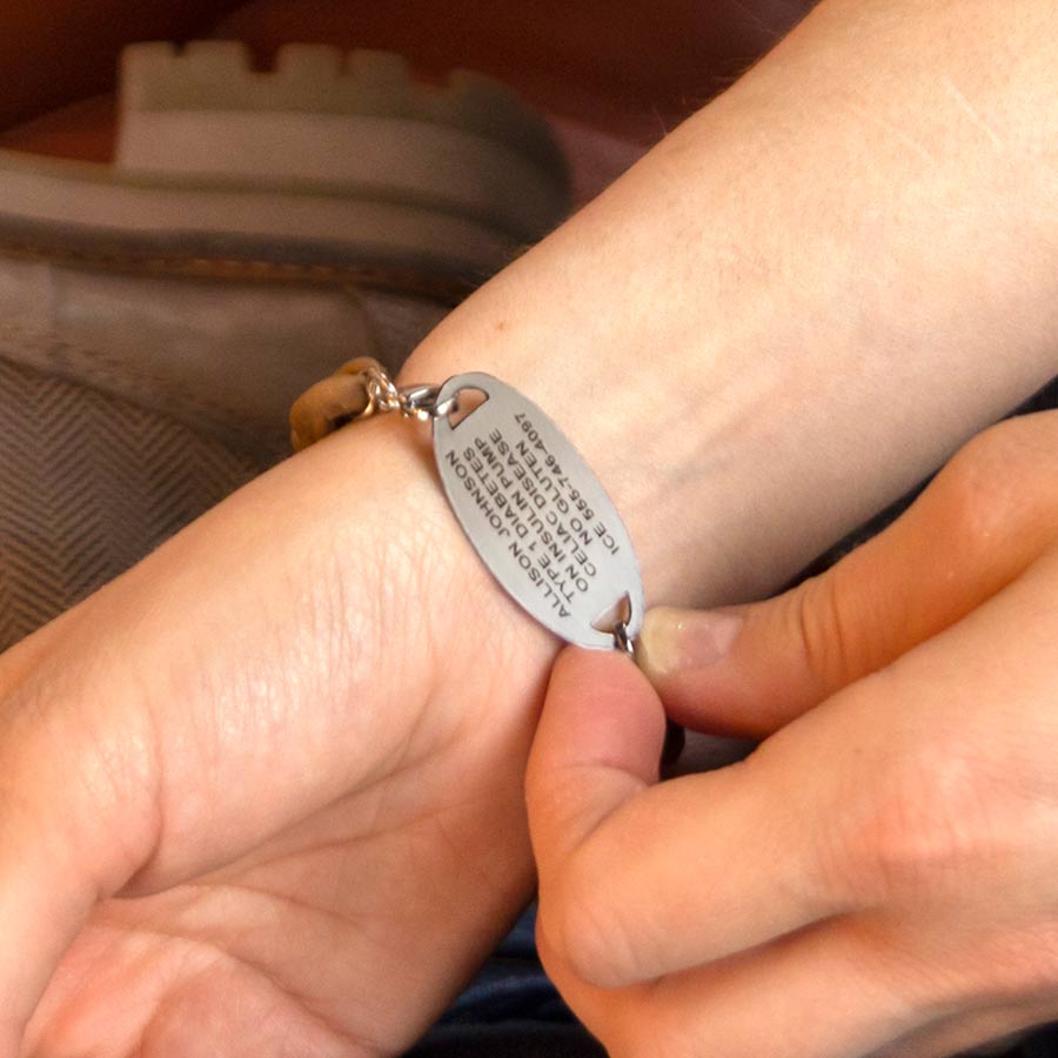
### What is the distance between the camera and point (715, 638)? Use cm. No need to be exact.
~23 centimetres.

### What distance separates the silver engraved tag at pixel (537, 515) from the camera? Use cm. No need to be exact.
~23 centimetres.

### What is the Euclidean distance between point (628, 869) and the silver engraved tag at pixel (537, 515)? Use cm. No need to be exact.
~5 centimetres.

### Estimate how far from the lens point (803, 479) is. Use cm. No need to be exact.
~25 centimetres.

